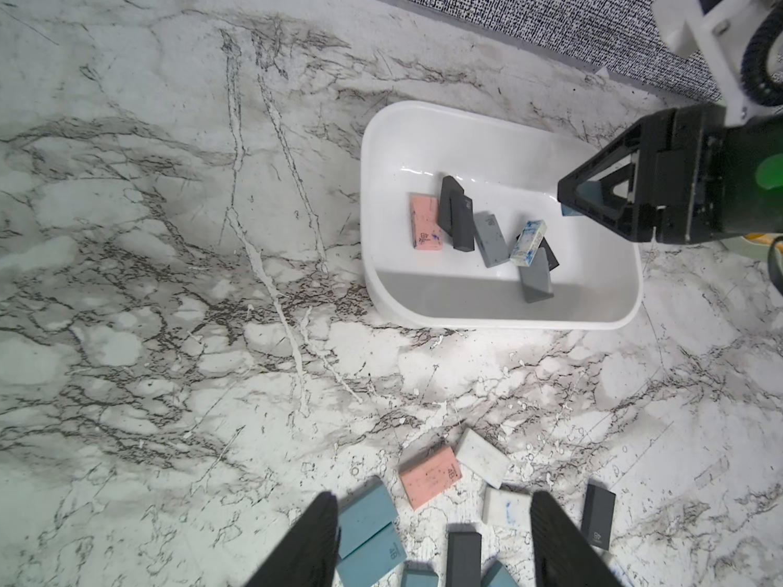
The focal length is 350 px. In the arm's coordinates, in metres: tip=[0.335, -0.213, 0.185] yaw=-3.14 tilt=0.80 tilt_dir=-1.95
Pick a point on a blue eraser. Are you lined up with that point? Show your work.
Blue eraser: pixel (380, 554)
Going straight down, the gripper lands at: (342, 447)
Gap right in the picture ≈ 0.028 m
Gap up in the picture ≈ -0.065 m
Picture right, in the arm's axes = (cos(yaw), sin(yaw)) = (cos(-3.14), sin(-3.14)) = (-1.000, -0.002)
Picture up, in the arm's axes = (-sin(yaw), cos(yaw)) = (0.002, -1.000)
Move = gap right × picture right + gap up × picture up = 0.028 × (-1.000, -0.002) + (-0.065) × (0.002, -1.000) = (-0.028, 0.065) m
New position = tip + move = (0.335, -0.213) + (-0.028, 0.065) = (0.307, -0.148) m
Length of the move = √((-0.028)² + 0.065²) = 0.071 m
Lined up (within 0.02 m)? 0.071 ≥ 0.02, so no
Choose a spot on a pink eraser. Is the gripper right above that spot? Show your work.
Pink eraser: pixel (425, 480)
Going straight down, the gripper lands at: (342, 447)
Gap right in the picture ≈ 0.060 m
Gap up in the picture ≈ -0.023 m
Picture right, in the arm's axes = (cos(yaw), sin(yaw)) = (cos(-3.14), sin(-3.14)) = (-1.000, -0.002)
Picture up, in the arm's axes = (-sin(yaw), cos(yaw)) = (0.002, -1.000)
Move = gap right × picture right + gap up × picture up = 0.060 × (-1.000, -0.002) + (-0.023) × (0.002, -1.000) = (-0.060, 0.023) m
New position = tip + move = (0.335, -0.213) + (-0.060, 0.023) = (0.275, -0.190) m
Length of the move = √((-0.060)² + 0.023²) = 0.064 m
Lined up (within 0.02 m)? 0.064 ≥ 0.02, so no
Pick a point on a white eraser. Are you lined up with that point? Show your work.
White eraser: pixel (477, 454)
Going straight down, the gripper lands at: (342, 447)
Gap right in the picture ≈ 0.102 m
Gap up in the picture ≈ -0.007 m
Picture right, in the arm's axes = (cos(yaw), sin(yaw)) = (cos(-3.14), sin(-3.14)) = (-1.000, -0.002)
Picture up, in the arm's axes = (-sin(yaw), cos(yaw)) = (0.002, -1.000)
Move = gap right × picture right + gap up × picture up = 0.102 × (-1.000, -0.002) + (-0.007) × (0.002, -1.000) = (-0.102, 0.007) m
New position = tip + move = (0.335, -0.213) + (-0.102, 0.007) = (0.233, -0.206) m
Length of the move = √((-0.102)² + 0.007²) = 0.102 m
Lined up (within 0.02 m)? 0.102 ≥ 0.02, so no
